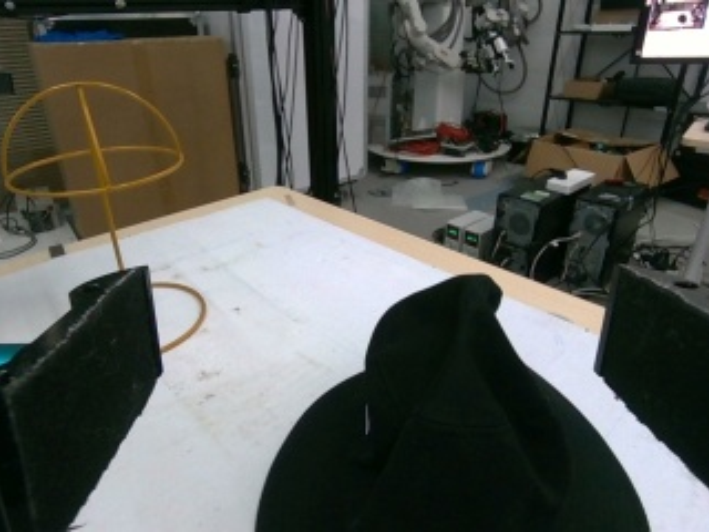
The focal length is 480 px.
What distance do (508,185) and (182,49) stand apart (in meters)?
2.02

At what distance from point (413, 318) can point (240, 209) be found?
1.955 ft

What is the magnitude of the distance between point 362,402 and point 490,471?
0.19 metres

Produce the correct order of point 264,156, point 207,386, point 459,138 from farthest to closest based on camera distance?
1. point 459,138
2. point 264,156
3. point 207,386

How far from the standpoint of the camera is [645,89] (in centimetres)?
283.9

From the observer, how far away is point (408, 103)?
349.6 centimetres

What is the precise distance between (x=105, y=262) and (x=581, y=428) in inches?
24.16

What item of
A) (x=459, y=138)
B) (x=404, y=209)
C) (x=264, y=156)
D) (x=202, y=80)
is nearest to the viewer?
(x=202, y=80)

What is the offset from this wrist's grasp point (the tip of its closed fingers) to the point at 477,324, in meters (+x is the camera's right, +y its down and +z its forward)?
(0.058, 0.023, 0.129)

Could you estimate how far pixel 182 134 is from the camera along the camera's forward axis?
7.010 feet

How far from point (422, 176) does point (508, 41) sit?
3.455 ft

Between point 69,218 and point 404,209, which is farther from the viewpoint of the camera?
point 404,209

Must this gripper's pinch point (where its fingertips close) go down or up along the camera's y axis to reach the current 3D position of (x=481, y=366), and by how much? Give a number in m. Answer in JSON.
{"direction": "down", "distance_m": 0.043}

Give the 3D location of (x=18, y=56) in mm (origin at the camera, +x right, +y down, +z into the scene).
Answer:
(-1584, -990, 2164)

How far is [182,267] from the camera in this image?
2.119ft

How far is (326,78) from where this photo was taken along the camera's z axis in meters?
1.64

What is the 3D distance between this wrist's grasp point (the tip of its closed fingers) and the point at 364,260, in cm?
54.6

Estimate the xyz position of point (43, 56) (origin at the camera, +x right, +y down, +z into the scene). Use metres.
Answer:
(-1.170, -0.789, 1.730)

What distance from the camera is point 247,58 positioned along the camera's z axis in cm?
214.9

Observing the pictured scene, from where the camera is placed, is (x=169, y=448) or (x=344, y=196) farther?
(x=344, y=196)

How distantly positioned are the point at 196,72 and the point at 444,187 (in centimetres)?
161.7

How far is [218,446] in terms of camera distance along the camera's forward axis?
37.3cm

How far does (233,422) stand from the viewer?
1.295 ft

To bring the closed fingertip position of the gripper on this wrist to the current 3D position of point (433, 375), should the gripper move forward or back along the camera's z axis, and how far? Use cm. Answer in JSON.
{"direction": "forward", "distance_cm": 15.6}

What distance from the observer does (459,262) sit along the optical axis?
67.3cm

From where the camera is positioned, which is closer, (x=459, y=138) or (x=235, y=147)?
(x=235, y=147)

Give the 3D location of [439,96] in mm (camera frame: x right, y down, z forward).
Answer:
(578, -1155, 3314)
